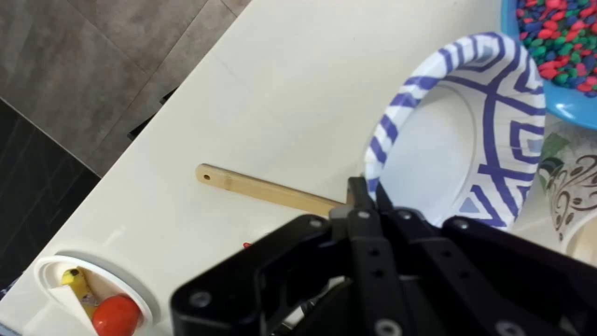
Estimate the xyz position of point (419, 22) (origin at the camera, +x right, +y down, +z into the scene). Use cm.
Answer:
(9.0, -11.3, 26.3)

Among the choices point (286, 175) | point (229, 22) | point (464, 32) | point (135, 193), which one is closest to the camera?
point (464, 32)

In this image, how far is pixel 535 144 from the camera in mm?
195

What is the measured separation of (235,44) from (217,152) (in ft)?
0.417

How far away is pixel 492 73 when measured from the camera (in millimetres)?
181

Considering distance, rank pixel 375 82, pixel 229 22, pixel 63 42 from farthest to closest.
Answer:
pixel 63 42
pixel 229 22
pixel 375 82

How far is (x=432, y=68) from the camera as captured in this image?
151 millimetres

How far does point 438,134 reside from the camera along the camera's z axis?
0.203 metres

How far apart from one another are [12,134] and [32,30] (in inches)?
27.11

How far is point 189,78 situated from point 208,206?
0.172 metres

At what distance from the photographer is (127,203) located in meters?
0.478

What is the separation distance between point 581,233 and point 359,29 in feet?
0.681

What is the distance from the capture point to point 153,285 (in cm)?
59.4

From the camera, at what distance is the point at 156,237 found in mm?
508

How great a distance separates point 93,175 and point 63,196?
0.350m

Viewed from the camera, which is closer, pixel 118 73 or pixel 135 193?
pixel 135 193

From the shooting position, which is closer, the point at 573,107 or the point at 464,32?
the point at 573,107

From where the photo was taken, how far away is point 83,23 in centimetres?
139.0

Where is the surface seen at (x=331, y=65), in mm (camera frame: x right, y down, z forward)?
(27, -91, 298)

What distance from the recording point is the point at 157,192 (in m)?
0.450

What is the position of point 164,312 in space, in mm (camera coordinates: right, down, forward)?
(-31, 33, 79)

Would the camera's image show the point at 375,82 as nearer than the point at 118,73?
Yes

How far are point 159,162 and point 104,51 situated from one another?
130.6 cm
